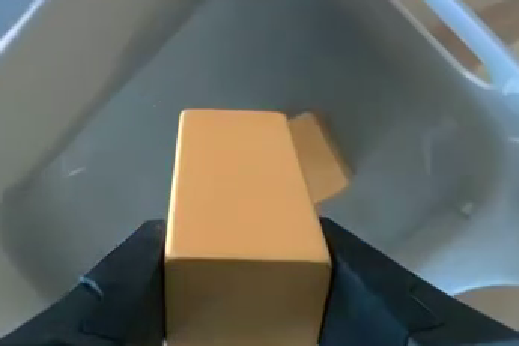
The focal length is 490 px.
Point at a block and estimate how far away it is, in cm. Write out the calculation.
Location: (247, 256)
Edge pixels: (167, 238), (322, 238)
Size in the image = 322 - 167 = 155 px
True size ≈ 2.9 cm
Distance = focal length × true size / size in the image = 490 × 2.9 / 155 = 9.2 cm
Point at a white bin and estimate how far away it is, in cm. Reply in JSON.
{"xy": [211, 8], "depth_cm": 20.1}
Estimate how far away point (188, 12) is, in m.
0.202
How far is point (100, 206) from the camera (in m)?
0.227
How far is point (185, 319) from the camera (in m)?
0.092
